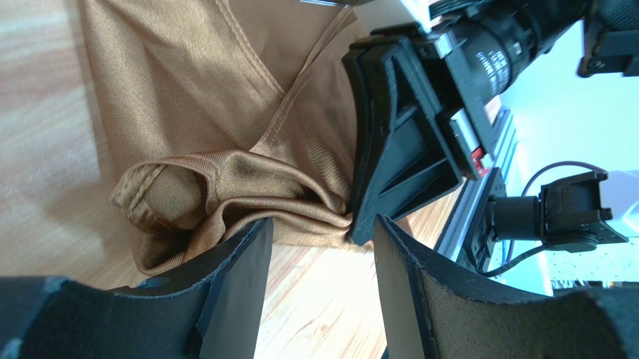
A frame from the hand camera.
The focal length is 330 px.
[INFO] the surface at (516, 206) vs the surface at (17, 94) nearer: surface at (17, 94)
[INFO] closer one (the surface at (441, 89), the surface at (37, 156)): surface at (37, 156)
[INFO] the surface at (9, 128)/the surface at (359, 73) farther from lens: surface at (359, 73)
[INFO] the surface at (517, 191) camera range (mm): 647
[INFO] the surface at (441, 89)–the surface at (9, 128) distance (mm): 191
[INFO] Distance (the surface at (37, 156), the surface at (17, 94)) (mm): 22
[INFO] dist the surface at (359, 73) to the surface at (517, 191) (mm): 594
